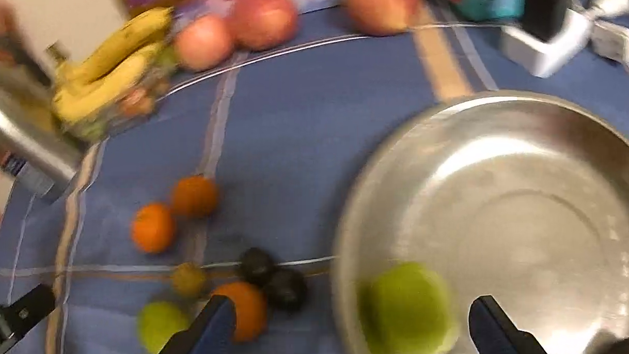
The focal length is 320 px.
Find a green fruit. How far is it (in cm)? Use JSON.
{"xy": [160, 320], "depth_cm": 16.9}
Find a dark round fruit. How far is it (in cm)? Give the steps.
Position in the image: (258, 264)
Edges: (246, 281), (265, 250)
Apparent size = sqrt((265 - 246)**2 + (281 - 250)**2) = 36 px
Physical size ~ 2.2 cm
Depth = focal length * physical size / apparent size = 320 * 2.2 / 36 = 19.6 cm
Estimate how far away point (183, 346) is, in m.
0.07
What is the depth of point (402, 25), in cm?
26.2
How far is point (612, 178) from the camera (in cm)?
16.8
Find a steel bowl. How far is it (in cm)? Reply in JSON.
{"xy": [519, 196], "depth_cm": 18.9}
